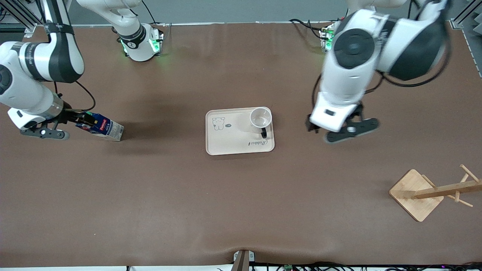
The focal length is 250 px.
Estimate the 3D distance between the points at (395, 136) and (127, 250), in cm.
123.4
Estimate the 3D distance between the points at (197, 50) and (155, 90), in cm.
30.6
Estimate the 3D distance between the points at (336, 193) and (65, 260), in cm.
110.4
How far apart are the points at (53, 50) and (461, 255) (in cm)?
148.3
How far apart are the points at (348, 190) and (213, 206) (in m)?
0.567
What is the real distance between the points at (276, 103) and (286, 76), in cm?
16.4
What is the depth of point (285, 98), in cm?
119.0
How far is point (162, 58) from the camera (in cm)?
128.5
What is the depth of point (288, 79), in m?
1.229
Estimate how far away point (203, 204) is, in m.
1.027
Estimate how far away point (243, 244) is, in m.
0.946
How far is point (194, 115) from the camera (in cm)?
117.2
